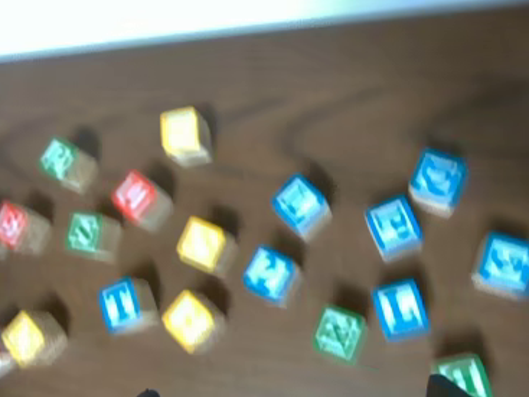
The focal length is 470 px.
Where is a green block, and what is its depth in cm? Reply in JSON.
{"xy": [342, 326], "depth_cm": 31.9}
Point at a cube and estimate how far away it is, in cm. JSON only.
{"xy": [301, 205], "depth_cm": 34.0}
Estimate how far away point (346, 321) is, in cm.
31.9
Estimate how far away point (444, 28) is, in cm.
36.8
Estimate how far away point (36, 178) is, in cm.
43.5
